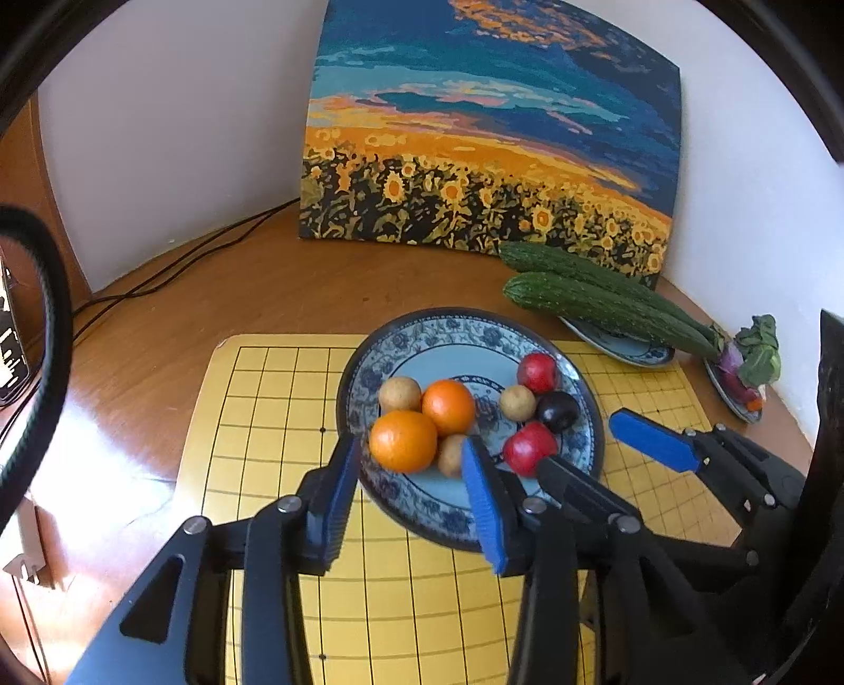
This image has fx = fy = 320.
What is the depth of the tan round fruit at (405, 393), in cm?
17.9
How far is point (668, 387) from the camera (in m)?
0.247
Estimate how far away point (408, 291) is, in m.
0.290
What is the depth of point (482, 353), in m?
0.235
